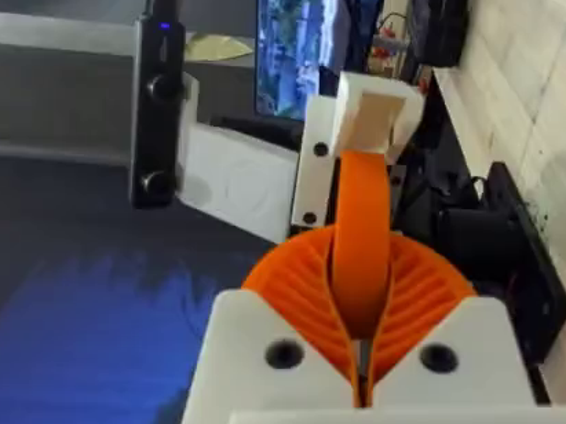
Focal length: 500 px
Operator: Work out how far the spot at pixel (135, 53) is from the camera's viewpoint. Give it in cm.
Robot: 34.3
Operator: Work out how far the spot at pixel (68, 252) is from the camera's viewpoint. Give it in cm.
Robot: 297.7
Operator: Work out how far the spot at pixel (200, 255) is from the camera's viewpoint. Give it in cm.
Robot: 297.5
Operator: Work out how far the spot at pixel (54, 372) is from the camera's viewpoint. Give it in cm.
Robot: 244.1
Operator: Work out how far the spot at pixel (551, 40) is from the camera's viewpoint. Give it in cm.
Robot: 39.2
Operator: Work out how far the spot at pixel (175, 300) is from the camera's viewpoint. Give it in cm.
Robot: 275.5
